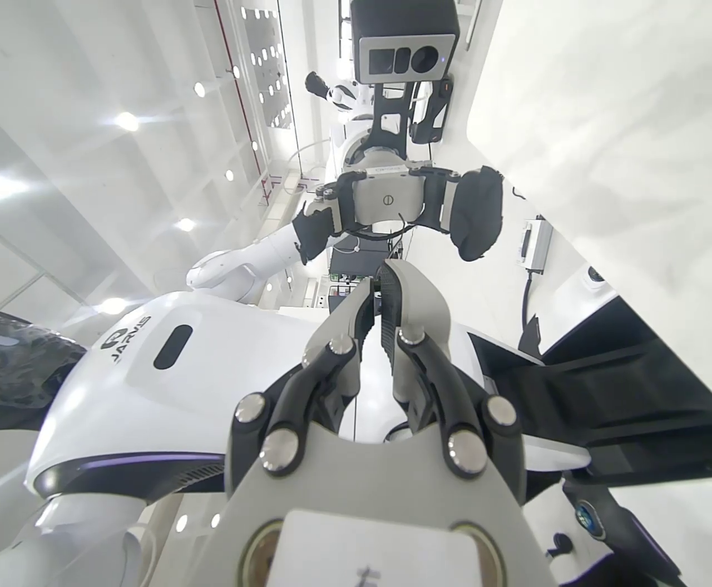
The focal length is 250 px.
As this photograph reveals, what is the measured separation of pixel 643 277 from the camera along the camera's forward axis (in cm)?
22.9

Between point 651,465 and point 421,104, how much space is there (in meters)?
2.994

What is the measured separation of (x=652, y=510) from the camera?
44.6cm

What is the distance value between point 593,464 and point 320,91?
3288 millimetres

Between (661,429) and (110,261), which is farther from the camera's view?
(110,261)

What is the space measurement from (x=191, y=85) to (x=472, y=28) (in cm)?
548.0

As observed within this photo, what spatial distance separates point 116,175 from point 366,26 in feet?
18.282

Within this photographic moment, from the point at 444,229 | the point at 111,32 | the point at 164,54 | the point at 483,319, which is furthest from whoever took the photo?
the point at 164,54

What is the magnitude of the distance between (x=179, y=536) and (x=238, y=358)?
6.285 m

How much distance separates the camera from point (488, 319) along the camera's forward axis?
1.704m

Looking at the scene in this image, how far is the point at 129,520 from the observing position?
0.306 m

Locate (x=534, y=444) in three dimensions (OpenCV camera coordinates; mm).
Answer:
(270, 294, 428)

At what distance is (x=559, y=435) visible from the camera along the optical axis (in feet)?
1.770

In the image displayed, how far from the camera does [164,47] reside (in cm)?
427.5

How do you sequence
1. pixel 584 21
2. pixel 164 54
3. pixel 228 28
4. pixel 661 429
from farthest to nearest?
pixel 228 28, pixel 164 54, pixel 661 429, pixel 584 21

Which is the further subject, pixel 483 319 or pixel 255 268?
pixel 483 319

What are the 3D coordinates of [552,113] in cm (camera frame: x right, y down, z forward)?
(24.4, -22.5, 34.6)

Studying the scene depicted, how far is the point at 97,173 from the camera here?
3548 millimetres

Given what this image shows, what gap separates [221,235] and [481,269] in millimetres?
6186

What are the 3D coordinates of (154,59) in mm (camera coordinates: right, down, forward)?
(-3733, -3611, 4145)

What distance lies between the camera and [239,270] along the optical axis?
0.559m

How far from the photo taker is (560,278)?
43.64 inches

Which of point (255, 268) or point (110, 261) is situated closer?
point (255, 268)
